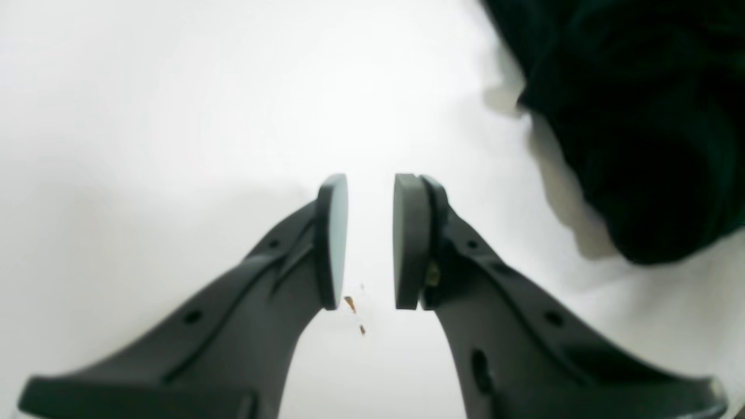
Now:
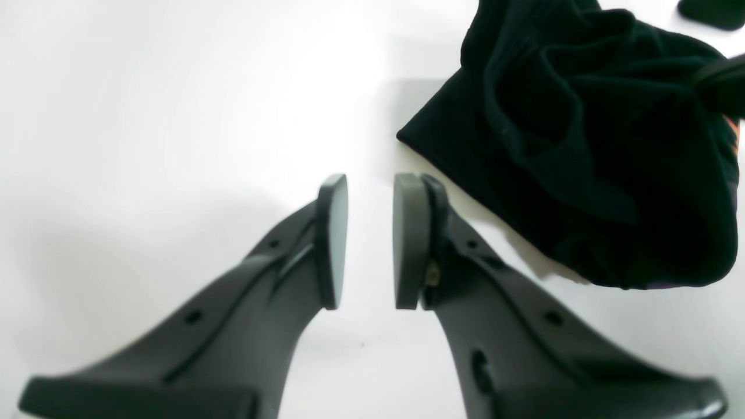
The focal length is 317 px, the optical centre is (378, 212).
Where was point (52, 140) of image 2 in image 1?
out of view
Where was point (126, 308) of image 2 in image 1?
[173, 133]
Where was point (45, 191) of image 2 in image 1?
[96, 28]
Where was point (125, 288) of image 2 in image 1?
[172, 116]
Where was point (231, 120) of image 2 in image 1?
out of view
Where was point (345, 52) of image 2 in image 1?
out of view
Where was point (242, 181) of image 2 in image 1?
[279, 22]
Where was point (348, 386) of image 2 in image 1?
[373, 211]
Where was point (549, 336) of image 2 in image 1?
on the gripper
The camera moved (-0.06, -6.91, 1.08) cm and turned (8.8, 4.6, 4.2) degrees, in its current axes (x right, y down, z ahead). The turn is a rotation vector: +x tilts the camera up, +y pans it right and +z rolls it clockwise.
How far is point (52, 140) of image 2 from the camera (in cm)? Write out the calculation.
In image 1: out of view, so can't triangulate
Depth: about 22.7 cm
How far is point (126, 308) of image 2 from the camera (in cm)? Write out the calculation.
In image 1: (173, 133)
Lens distortion: small
Without the rotation = (173, 133) rotated by (-8.8, -4.6, -4.2) degrees = (136, 197)
Disparity in y = 197 - 308 = -111 px
Pixels from centre = 197 - 212 = -15 px
Depth = (focal length * move down - pixels from centre * move ahead) / disparity = (317 * (-6.91) - (-15) * 1.08) / (-111) = (-2190.47 - (-16.2)) / (-111) = -2174.27 / (-111) = 19.6 cm
